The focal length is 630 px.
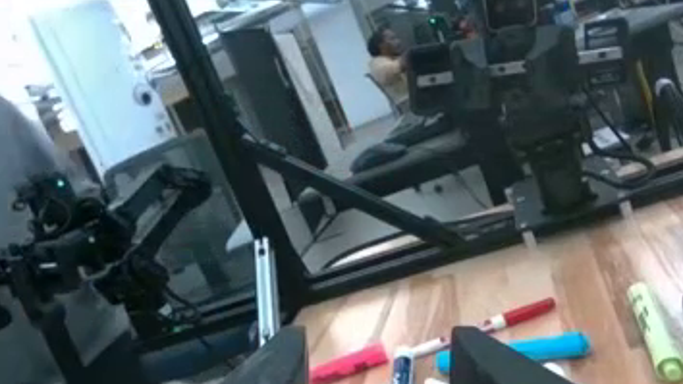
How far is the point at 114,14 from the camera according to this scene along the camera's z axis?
384.7 centimetres

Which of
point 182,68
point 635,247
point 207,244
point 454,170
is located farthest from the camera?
point 207,244

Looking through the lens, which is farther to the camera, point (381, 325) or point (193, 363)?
point (193, 363)

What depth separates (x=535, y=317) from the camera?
21.61 inches

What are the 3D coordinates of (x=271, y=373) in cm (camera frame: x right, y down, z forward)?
(-1.0, 2.5, 8.3)

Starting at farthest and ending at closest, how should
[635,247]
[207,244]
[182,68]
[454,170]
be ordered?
1. [207,244]
2. [454,170]
3. [182,68]
4. [635,247]

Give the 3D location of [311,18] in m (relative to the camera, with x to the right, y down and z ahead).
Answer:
(-0.209, -1.188, 4.426)

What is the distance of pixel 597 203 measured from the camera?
69.8 cm

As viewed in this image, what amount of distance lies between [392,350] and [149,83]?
3.658m

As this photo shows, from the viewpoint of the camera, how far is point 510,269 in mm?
676

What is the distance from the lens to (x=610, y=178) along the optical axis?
71.6cm

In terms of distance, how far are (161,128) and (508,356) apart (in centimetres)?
407.6

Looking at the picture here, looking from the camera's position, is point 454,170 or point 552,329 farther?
point 454,170

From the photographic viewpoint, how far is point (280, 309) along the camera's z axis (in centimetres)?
80.7

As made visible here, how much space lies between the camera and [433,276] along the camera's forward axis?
742mm

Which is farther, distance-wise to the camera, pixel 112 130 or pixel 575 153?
pixel 112 130

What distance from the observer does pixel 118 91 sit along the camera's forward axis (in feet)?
12.431

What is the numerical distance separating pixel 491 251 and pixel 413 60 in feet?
0.912

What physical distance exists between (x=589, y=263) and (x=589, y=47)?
0.666ft

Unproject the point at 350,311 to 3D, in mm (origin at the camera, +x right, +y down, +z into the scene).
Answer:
(10, 143, 744)

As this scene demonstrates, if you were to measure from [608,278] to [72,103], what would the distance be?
358.5cm

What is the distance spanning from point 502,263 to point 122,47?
361.2 centimetres

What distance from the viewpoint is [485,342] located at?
0.096 metres
